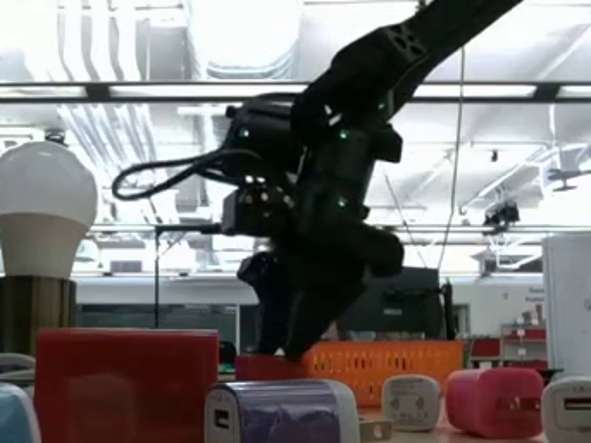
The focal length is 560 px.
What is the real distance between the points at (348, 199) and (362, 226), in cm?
8.3
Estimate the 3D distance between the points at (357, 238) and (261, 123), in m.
0.170
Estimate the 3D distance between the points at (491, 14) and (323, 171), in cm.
19.5
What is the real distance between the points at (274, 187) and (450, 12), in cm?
21.4
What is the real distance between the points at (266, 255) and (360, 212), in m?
0.097
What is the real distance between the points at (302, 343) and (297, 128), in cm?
19.4
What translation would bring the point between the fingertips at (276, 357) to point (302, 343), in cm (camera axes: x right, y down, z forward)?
1.7, -1.3, -2.8
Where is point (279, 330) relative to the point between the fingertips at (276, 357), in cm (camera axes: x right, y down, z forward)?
0.6, -2.1, 3.4
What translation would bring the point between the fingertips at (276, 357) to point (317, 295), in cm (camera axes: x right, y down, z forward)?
2.9, -5.0, -2.7
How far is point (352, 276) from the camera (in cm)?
41.5
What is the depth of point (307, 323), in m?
0.427
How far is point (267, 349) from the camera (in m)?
0.483
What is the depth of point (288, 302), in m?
0.500
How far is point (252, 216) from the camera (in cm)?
43.5
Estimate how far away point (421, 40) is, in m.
0.466
